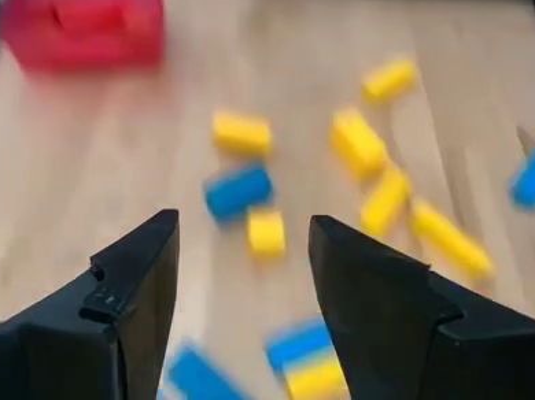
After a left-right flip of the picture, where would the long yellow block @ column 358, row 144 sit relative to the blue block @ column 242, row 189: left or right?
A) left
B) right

A

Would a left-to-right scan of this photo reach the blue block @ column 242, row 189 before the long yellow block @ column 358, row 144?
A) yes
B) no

A

